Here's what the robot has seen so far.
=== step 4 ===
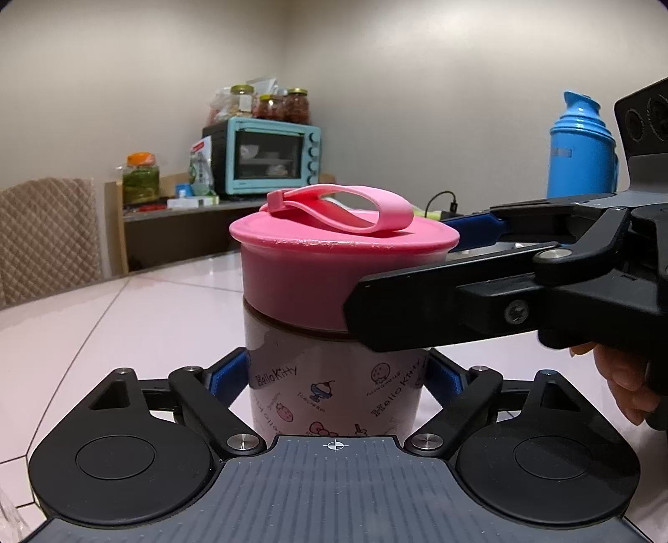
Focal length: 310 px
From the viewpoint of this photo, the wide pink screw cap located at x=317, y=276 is 3.3 inches away.
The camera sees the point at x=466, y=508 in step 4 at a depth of 1.6 inches.
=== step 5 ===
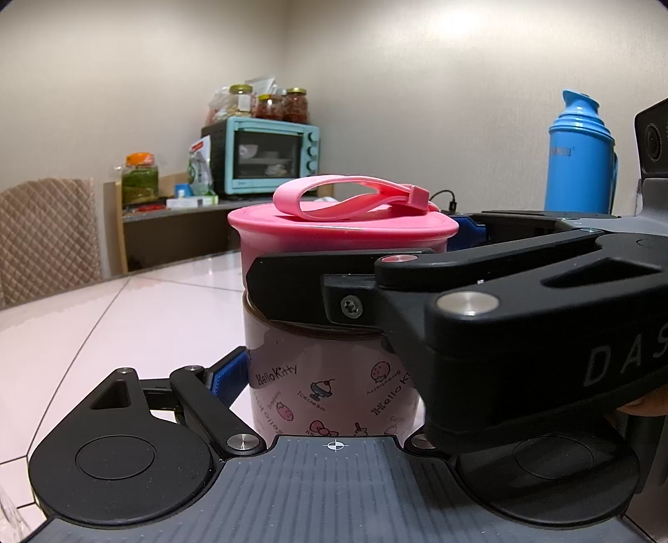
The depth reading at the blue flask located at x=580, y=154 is 12.9 inches.
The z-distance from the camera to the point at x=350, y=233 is 3.3 inches.
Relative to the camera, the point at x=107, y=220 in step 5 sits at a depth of 36.5 inches.
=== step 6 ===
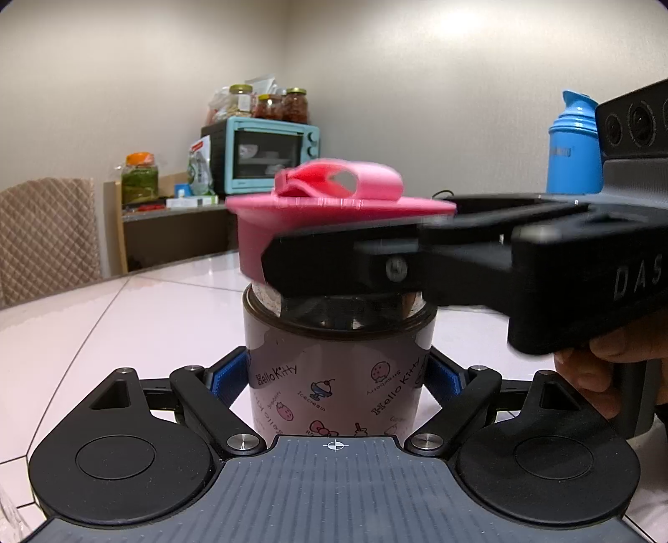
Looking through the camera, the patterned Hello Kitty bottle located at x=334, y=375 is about 3.7 inches away.
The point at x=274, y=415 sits 4.2 inches from the camera.
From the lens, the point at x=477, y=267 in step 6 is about 2.1 inches away.
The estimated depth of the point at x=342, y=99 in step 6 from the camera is 46.4 inches.
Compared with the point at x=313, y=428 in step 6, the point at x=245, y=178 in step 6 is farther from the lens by 38.9 inches.
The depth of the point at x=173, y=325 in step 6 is 11.9 inches.
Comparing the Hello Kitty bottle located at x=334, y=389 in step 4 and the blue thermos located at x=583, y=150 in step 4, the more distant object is the blue thermos.
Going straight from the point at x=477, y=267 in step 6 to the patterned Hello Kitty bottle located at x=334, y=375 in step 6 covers 2.3 inches.
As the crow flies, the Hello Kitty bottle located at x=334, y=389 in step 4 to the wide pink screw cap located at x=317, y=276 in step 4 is 1.5 inches.
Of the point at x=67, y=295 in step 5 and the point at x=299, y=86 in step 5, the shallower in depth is the point at x=67, y=295 in step 5.
